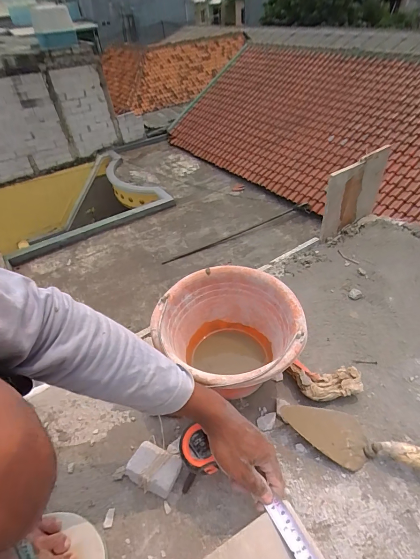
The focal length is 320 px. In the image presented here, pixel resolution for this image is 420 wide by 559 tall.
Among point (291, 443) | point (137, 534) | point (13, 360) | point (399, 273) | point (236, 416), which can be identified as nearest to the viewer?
point (13, 360)

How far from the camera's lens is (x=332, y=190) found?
845 mm

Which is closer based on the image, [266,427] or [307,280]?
[266,427]

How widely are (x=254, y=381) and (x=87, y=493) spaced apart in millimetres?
328

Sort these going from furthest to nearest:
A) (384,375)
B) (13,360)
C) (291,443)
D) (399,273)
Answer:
(399,273) → (384,375) → (291,443) → (13,360)

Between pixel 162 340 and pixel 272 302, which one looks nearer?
pixel 162 340

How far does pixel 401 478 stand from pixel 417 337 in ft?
0.97

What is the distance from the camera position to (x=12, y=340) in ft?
0.89

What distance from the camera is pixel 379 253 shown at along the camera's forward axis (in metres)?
0.88

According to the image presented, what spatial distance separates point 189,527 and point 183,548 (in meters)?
0.03

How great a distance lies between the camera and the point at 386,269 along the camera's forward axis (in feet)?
2.72

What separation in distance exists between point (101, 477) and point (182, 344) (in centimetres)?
25.4

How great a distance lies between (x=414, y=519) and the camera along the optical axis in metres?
0.45

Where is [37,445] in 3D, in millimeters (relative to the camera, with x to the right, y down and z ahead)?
(-116, 112, 212)

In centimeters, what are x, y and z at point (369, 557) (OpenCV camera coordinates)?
(21.5, 37.7, 42.6)

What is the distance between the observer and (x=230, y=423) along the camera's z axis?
39.6 centimetres

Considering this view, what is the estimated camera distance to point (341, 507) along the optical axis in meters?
0.47

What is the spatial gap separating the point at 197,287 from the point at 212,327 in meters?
0.11

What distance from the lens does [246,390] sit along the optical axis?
0.61 metres

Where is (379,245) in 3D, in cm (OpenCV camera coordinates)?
(48.9, -9.8, 90.7)

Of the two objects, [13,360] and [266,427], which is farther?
[266,427]

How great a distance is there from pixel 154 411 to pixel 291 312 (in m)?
0.28

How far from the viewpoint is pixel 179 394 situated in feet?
1.23
